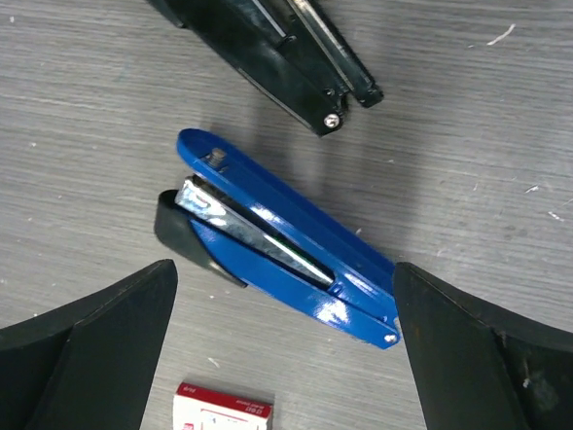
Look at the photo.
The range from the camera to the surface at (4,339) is 73 mm.
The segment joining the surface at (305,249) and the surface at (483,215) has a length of 93 mm.
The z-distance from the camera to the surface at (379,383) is 234 mm.
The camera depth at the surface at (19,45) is 223 mm.
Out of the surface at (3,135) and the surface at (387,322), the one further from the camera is the surface at (3,135).
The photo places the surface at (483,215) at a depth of 192 mm.
